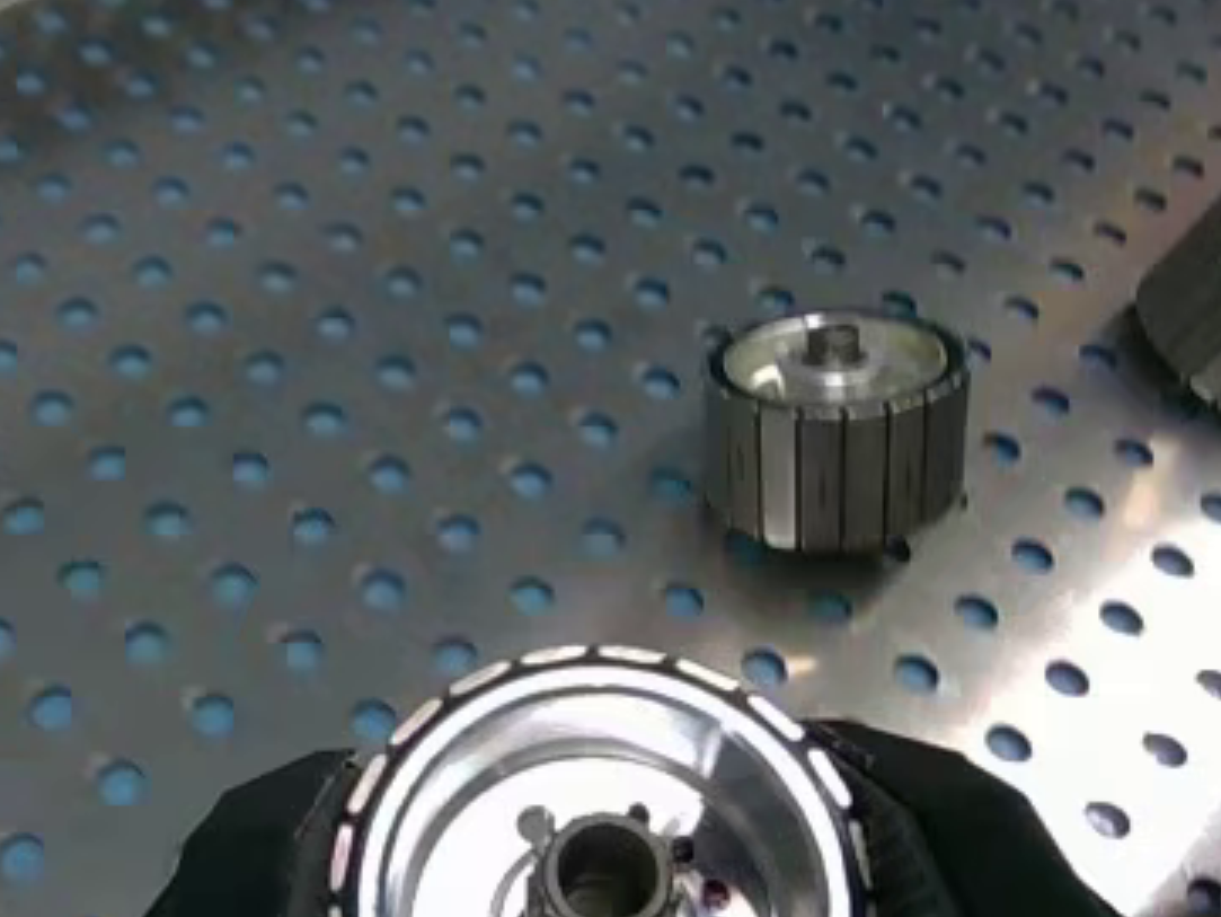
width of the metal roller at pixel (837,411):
0.037 meters
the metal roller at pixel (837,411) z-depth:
0.178 meters
